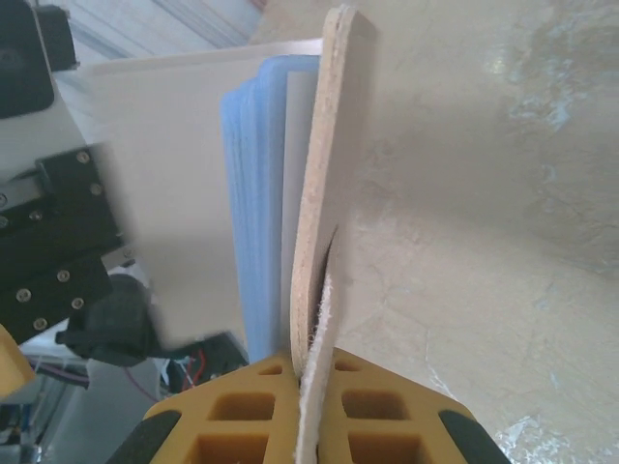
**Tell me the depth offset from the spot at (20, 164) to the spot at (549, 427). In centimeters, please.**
6.3

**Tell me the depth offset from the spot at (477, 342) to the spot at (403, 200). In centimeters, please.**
7.7

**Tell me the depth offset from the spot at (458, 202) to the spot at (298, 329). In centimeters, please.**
-22.1

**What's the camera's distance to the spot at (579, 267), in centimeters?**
22.8

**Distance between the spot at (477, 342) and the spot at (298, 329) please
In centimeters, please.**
22.2

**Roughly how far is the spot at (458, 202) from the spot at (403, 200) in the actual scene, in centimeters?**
5.0

